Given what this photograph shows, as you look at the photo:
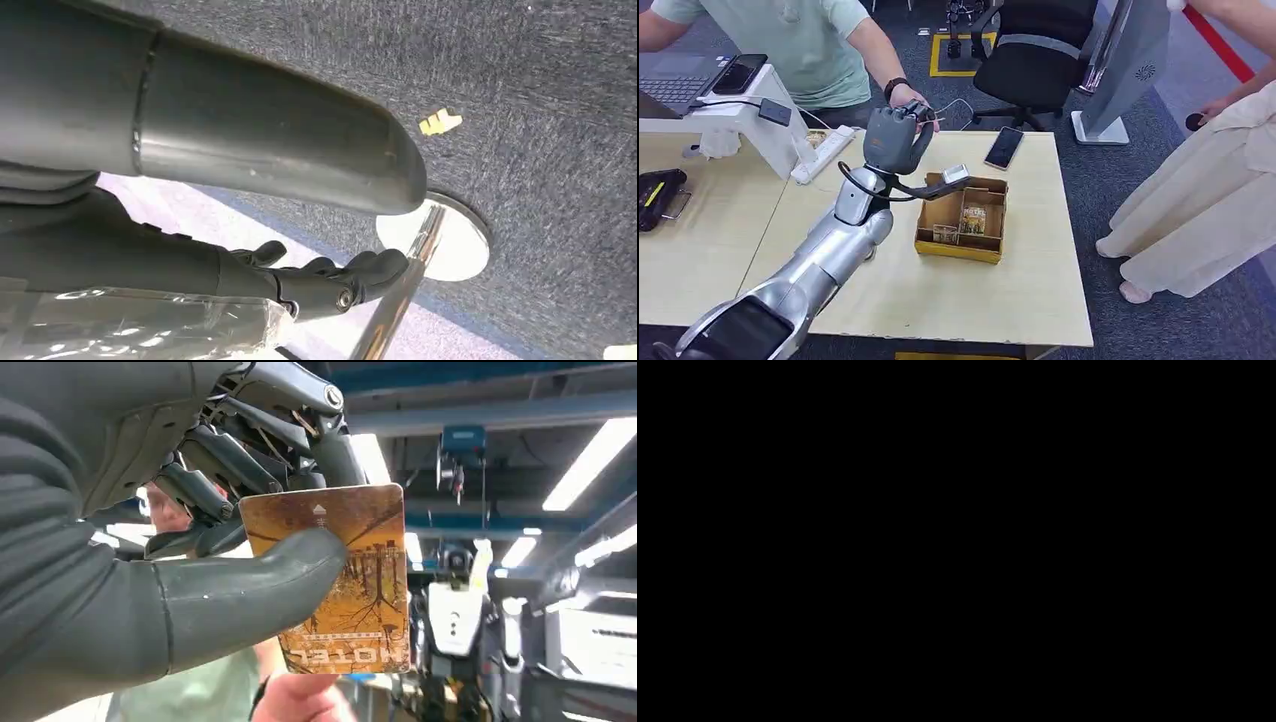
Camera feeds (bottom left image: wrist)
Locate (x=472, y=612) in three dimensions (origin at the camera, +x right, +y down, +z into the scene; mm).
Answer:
(793, 373, 1718)

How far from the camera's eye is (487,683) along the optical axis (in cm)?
170.1

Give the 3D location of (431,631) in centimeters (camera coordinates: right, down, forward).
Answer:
(58.9, 48.7, 177.2)

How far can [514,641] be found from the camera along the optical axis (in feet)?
5.339

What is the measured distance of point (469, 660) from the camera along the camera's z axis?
5.560 ft

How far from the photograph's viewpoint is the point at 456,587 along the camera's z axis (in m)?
1.813

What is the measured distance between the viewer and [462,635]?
5.540 feet

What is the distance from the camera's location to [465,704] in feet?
5.424

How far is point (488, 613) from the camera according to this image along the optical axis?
1743 mm

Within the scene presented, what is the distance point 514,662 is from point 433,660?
38.8 cm

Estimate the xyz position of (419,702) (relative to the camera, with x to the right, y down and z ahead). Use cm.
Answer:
(52.6, 88.1, 176.4)

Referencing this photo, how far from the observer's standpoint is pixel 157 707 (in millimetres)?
665

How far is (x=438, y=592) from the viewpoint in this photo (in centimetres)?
181.0
